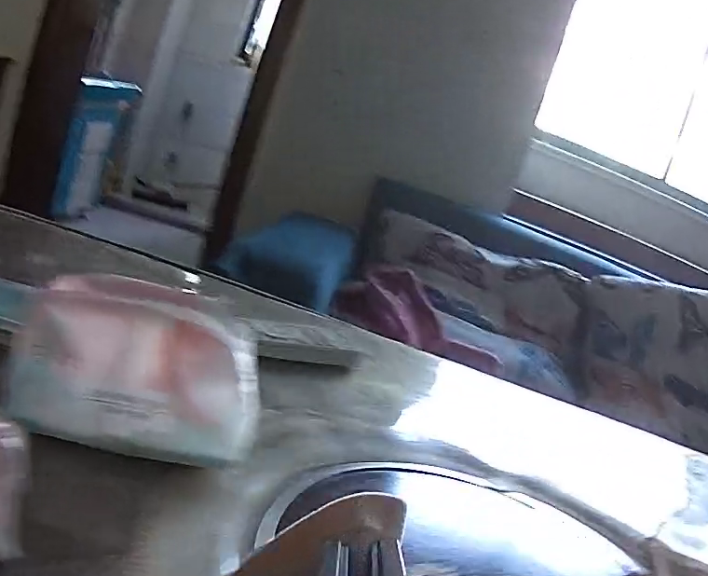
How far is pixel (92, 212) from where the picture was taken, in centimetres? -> roughly 346.4 centimetres
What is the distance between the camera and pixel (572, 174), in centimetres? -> roughly 264.2 centimetres
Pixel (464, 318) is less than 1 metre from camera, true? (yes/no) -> no
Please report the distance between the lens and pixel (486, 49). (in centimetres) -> roughly 200.1 centimetres
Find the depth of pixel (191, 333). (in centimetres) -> roughly 33.8 centimetres
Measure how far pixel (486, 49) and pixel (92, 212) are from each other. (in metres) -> roughly 2.309 metres
